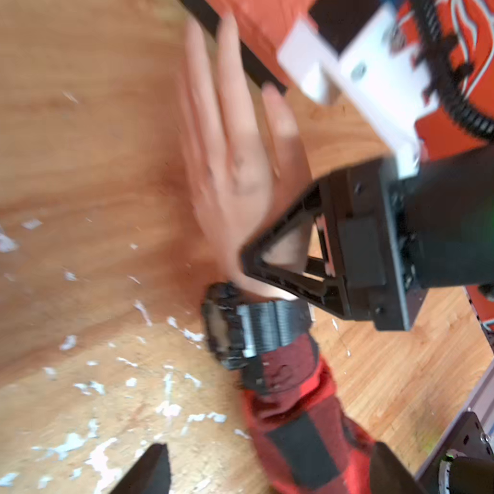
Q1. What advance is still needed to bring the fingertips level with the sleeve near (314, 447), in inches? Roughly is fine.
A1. 3

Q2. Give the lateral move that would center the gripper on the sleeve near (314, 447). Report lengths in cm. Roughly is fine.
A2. right by 3

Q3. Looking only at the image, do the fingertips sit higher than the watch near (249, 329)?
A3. no

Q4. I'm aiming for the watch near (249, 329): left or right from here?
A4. left

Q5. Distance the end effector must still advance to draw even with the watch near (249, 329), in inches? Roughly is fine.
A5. 4

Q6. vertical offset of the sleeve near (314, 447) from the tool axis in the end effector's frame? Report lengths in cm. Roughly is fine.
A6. down by 10

